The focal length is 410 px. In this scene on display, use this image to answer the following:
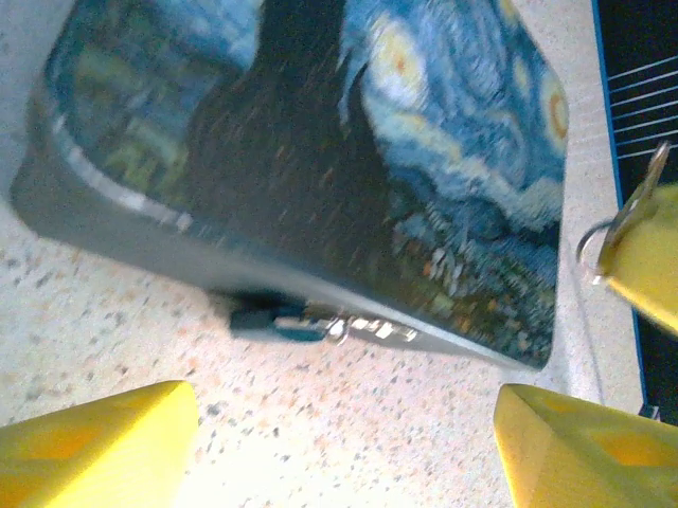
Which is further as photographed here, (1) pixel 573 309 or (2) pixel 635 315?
(2) pixel 635 315

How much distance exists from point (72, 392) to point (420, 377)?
0.163m

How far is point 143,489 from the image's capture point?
0.072 metres

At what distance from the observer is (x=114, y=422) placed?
7.0cm

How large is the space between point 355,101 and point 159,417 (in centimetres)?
7.6

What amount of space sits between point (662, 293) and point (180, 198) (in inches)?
4.32

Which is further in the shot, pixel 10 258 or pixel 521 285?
pixel 521 285

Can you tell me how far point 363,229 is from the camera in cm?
9.0

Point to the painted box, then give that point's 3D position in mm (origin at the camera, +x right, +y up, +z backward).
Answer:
(319, 148), at (-4, 21, -82)

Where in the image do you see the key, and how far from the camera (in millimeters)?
(638, 207), 106 millimeters

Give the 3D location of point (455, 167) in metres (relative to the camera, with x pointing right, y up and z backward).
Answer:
(0.033, 0.025, -0.118)

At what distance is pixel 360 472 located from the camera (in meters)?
0.187

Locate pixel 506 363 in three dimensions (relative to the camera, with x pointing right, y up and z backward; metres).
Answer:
(0.056, -0.036, -0.136)

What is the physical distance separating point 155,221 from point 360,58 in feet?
0.197

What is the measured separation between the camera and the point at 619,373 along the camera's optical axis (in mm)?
481

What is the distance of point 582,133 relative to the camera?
45.0 cm

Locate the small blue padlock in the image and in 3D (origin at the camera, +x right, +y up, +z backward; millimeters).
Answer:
(267, 321), at (-23, -22, -132)

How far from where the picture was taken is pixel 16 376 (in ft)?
0.348

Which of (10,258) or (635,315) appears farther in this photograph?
(635,315)

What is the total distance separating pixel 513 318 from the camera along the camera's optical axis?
0.137m
